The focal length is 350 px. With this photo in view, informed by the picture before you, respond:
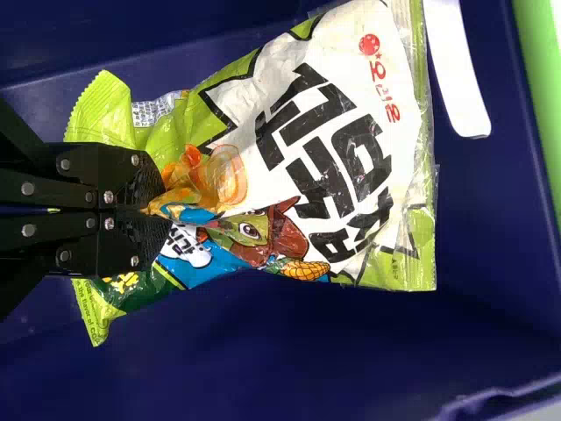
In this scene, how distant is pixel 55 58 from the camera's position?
0.735 ft

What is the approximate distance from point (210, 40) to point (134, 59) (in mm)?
55

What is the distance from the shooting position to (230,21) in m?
0.233

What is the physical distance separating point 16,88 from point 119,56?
73mm

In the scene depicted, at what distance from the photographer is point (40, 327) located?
256mm

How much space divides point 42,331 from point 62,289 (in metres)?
0.035

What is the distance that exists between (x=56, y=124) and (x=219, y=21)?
133 millimetres

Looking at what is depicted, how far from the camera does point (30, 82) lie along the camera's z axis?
234mm

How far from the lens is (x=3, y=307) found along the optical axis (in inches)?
3.72

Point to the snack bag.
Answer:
[351, 148]

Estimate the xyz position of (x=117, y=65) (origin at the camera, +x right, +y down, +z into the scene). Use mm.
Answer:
(-116, -100, 238)

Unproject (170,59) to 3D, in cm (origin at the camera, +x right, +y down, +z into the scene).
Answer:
(-8.0, -10.5, 24.1)

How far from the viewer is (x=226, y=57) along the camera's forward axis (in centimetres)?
24.4

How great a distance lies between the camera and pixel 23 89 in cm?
23.3

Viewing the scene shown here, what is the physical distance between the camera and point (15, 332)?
0.253m
